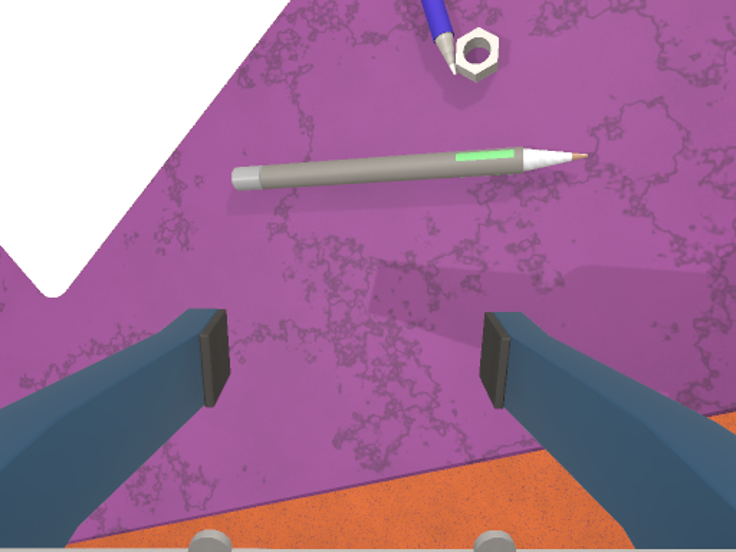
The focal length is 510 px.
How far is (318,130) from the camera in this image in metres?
0.22

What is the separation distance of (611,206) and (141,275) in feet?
0.68

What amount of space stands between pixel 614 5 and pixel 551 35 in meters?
0.02

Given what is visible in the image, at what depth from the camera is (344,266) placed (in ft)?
0.71

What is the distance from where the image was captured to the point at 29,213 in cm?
25.9

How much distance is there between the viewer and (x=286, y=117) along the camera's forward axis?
0.741ft

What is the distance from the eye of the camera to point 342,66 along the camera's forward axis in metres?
0.22

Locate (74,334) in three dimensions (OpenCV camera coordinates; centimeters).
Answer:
(-14.5, 2.9, 25.1)

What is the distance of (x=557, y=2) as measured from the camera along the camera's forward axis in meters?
0.20

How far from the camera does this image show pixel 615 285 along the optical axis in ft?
0.63

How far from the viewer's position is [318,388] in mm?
219

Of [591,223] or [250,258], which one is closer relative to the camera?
[591,223]

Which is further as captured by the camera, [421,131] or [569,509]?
[569,509]

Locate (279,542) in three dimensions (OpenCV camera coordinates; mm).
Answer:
(-155, 467, 893)

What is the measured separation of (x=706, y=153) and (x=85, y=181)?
10.63 inches

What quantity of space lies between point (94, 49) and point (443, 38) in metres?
0.17

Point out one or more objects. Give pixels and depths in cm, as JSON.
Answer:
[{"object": "pen", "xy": [398, 168], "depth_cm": 20.2}, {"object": "nut", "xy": [470, 43], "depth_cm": 20.1}]
